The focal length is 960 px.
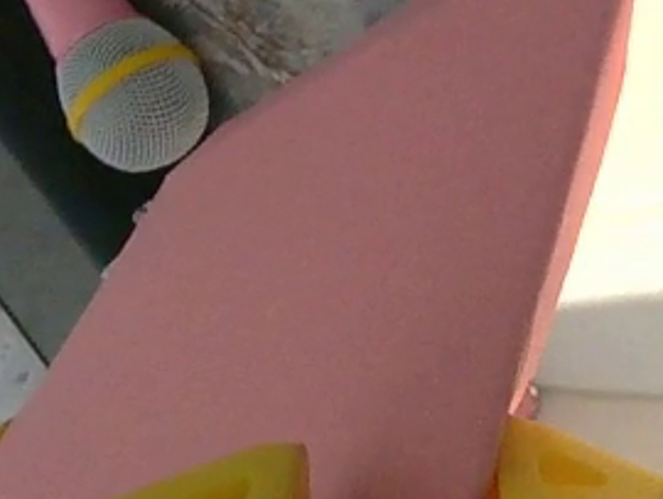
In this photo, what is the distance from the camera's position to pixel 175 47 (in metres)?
0.343

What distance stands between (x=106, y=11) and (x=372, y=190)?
0.247m

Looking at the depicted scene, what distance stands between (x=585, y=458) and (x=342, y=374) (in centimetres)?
3.1

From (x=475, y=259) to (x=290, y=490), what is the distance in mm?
29

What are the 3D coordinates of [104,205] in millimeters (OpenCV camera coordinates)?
(-85, -17, 366)

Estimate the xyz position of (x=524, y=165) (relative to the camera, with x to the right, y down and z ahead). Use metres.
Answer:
(0.020, -0.009, 0.098)

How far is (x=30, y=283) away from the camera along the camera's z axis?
49.3 centimetres

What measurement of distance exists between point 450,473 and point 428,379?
0.037 ft

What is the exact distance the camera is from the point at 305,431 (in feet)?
0.351

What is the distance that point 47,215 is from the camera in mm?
381

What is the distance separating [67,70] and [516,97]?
26.4 cm

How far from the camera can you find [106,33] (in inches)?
13.27

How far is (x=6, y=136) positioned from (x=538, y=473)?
0.327m

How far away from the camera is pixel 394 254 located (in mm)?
113

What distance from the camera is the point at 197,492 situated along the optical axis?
0.083 metres

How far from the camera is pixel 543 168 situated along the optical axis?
0.311 feet

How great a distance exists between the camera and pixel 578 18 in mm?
103

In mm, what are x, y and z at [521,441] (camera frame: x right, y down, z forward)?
(17, 17, 89)
